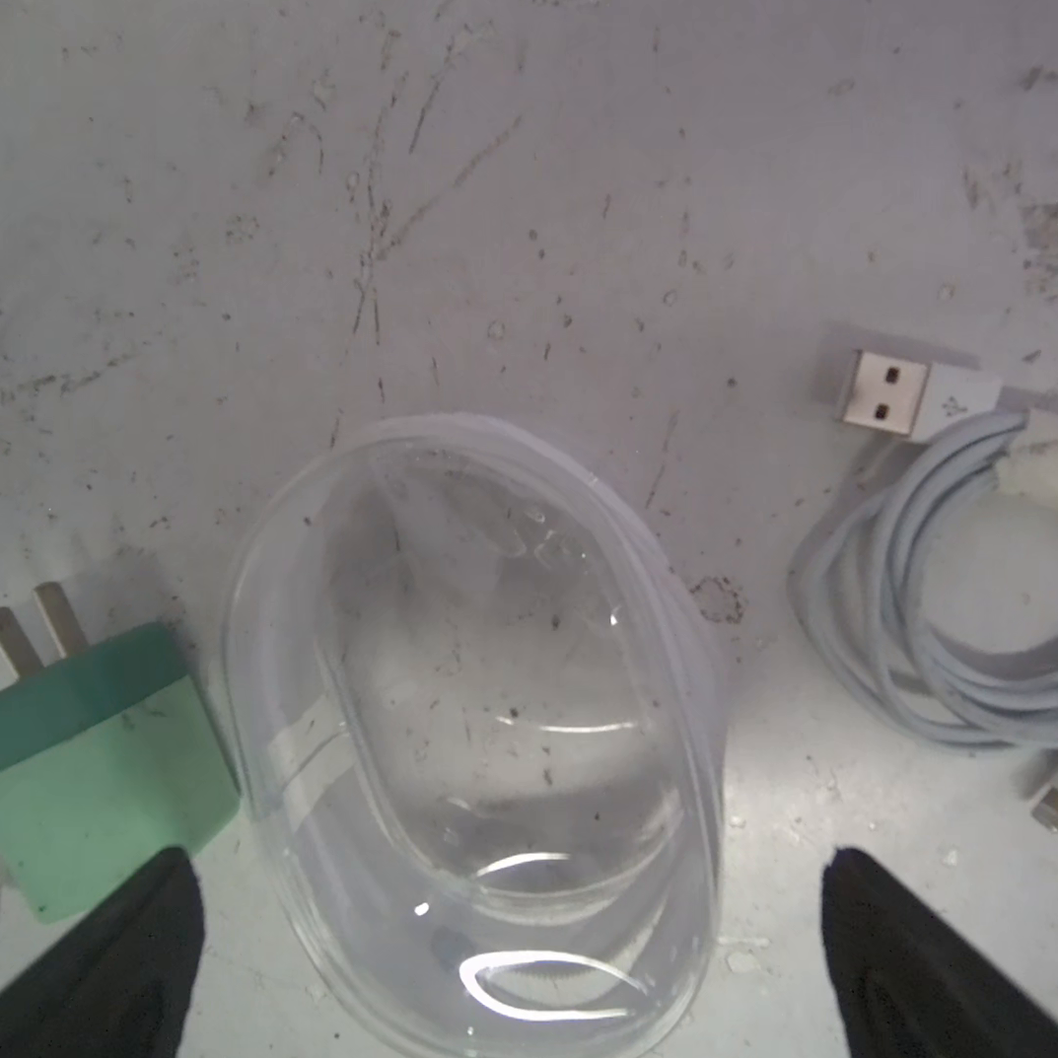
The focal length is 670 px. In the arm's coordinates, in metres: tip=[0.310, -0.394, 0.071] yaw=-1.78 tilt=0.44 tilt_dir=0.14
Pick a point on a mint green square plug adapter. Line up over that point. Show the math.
Mint green square plug adapter: pixel (91, 759)
Going straight down, the gripper lands at: (555, 752)
Error right in the image ≈ -0.089 m
Error up in the image ≈ 0.004 m
Image right, in the arm's axes = (cos(yaw), sin(yaw)) = (cos(-1.78), sin(-1.78)) = (-0.208, -0.978)
Image up, in the arm's axes = (-sin(yaw), cos(yaw)) = (0.978, -0.208)
Move = error right × image right + error up × image up = -0.089 × (-0.208, -0.978) + 0.004 × (0.978, -0.208) = (0.022, 0.086) m
New position = tip + move = (0.310, -0.394) + (0.022, 0.086) = (0.332, -0.308) m
Distance to move = √(0.022² + 0.086²) = 0.089 m
Lined up already (within 0.02 m)? 0.089 ≥ 0.02, so no
